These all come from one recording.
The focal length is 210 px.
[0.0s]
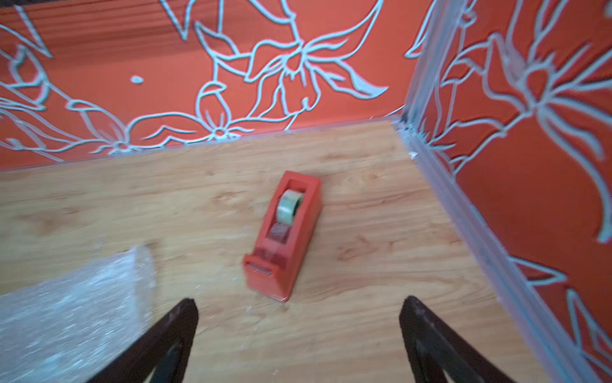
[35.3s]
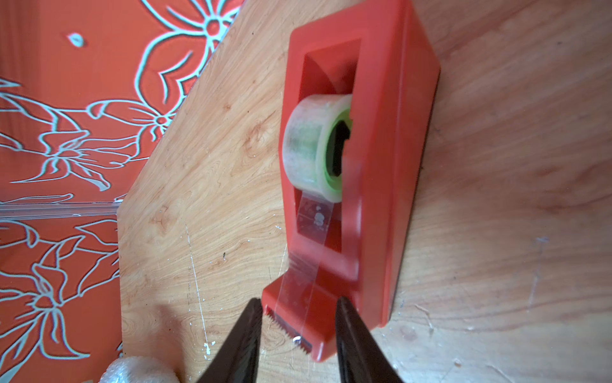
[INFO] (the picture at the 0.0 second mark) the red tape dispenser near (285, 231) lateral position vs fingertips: Left by 2.1 centimetres
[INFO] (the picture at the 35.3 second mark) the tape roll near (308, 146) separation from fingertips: 6.7 centimetres
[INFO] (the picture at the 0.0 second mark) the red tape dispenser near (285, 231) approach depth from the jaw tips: 15.8 centimetres
